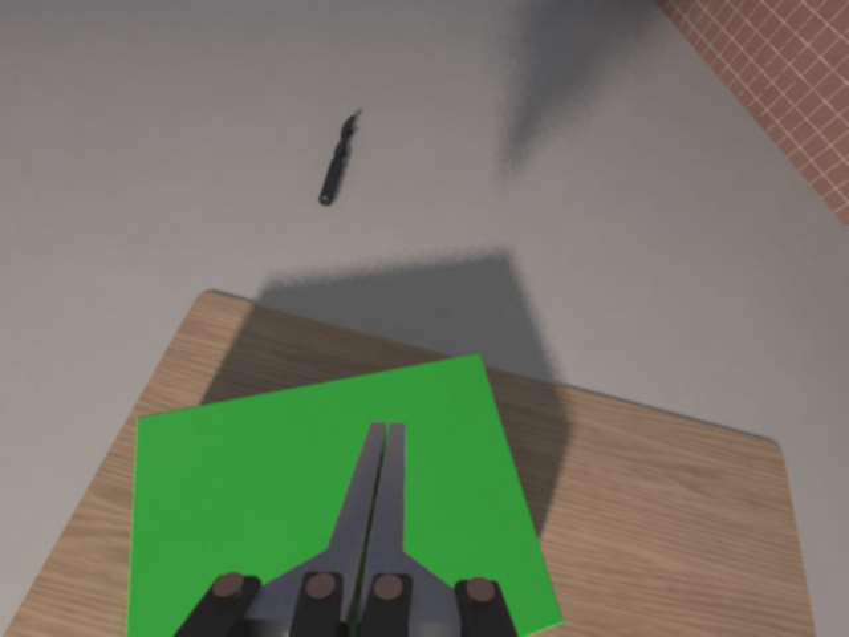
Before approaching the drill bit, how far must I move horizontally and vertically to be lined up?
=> I'd say 6.2 centimeters left and 11.6 centimeters up.
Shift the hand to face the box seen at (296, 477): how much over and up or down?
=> Shift it 4.8 centimeters left and 4.5 centimeters down.
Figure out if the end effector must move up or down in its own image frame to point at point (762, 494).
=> Down.
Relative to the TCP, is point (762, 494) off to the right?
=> Yes.
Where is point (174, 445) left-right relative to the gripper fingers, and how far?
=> From here, 10.5 centimeters left.
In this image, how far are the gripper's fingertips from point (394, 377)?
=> 8.7 centimeters.
